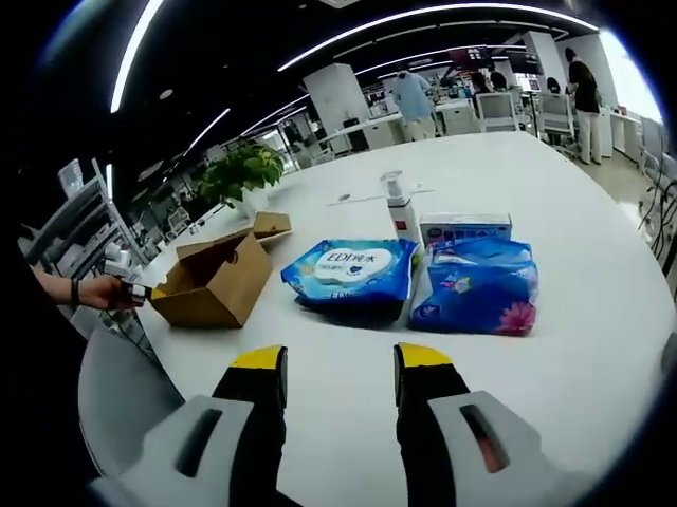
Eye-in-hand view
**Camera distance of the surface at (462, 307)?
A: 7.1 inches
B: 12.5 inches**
A: 7.1 inches

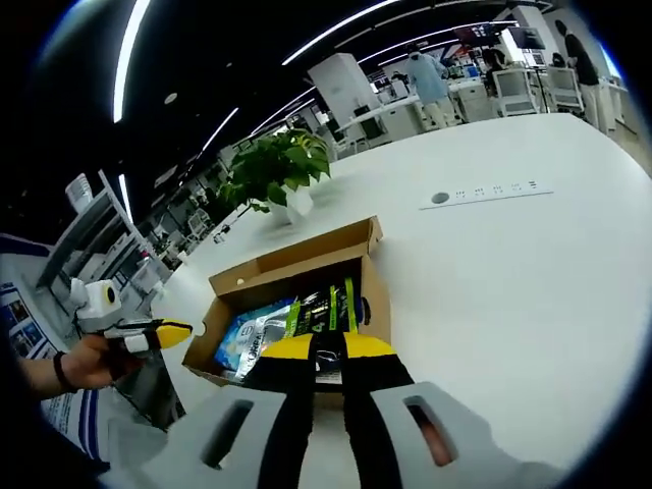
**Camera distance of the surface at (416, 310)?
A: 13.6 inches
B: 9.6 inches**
B: 9.6 inches

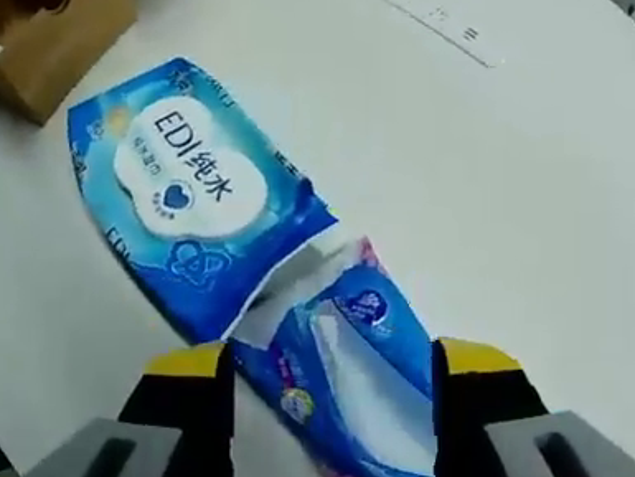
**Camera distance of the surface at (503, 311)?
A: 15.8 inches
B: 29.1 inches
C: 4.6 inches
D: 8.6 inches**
D: 8.6 inches

